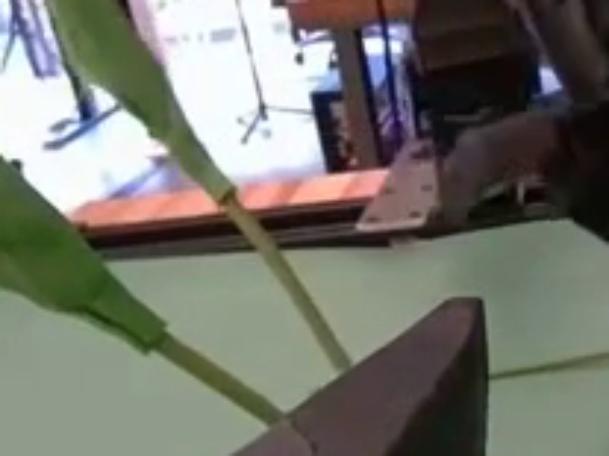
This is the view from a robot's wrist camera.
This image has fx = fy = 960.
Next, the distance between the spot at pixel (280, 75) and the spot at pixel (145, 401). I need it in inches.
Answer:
140.3 in
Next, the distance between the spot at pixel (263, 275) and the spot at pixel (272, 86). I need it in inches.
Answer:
135.0 in
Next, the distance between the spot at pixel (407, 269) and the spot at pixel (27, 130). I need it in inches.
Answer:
153.7 in
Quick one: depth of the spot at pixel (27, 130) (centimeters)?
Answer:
434.6 cm
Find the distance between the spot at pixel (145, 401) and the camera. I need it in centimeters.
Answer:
56.8 cm
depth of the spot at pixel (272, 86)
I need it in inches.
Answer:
160.0 in
